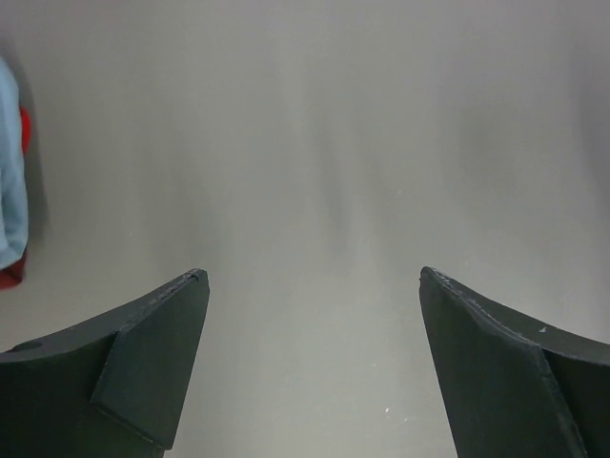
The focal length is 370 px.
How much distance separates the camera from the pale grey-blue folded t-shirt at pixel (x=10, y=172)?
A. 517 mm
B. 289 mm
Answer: B
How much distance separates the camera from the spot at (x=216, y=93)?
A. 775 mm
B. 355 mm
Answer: B
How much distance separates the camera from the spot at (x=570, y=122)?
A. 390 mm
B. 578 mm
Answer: A
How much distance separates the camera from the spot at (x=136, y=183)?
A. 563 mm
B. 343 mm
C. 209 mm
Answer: B
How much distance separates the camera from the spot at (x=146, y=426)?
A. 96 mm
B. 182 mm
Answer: A
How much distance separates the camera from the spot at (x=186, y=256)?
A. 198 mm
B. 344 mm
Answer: B
